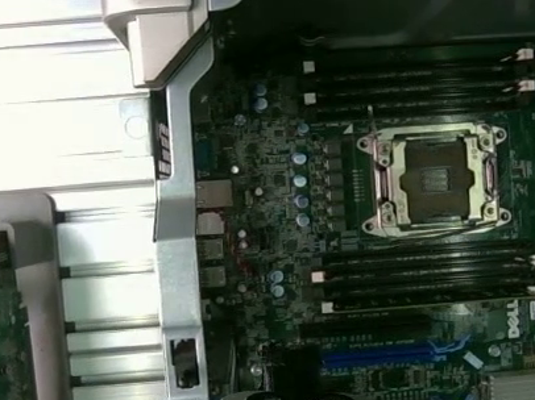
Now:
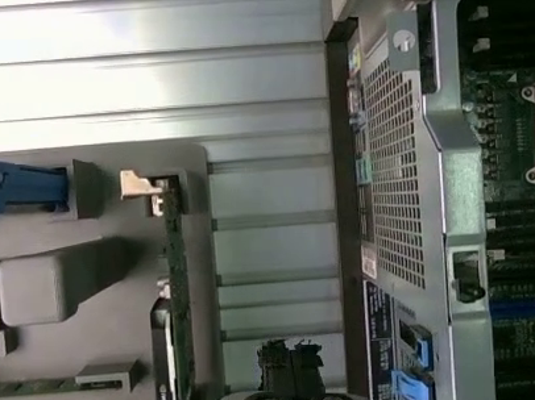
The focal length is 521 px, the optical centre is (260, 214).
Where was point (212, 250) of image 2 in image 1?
[59, 298]
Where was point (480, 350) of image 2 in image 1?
out of view
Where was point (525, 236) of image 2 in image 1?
[362, 286]
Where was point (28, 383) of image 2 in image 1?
out of view
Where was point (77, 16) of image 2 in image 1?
out of view
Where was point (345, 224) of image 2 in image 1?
hidden
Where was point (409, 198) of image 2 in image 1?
hidden
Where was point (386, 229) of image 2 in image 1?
hidden
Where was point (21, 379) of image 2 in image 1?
out of view
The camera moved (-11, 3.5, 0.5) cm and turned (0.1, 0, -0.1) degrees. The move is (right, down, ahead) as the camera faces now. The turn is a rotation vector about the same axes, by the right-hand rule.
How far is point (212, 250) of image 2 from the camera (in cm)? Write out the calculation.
In image 1: (59, 298)
Lens distortion: small
Without the rotation = (59, 298) rotated by (-0.1, 0, 0.1) degrees = (59, 299)
Parallax in x = 59 − 212 = -153 px
Pixels from centre = 59 − 260 = -201 px
Depth = (focal length × move right − pixels from centre × move ahead) ÷ parallax = (521 × (-11) − (-201) × 0.5) ÷ (-153) = (-5731 − (-100.5)) ÷ (-153) = -5630.5 ÷ (-153) = 36.8 cm
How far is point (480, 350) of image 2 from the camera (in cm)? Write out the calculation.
In image 1: out of view, so can't triangulate
Estimated depth ≈ 20.0 cm
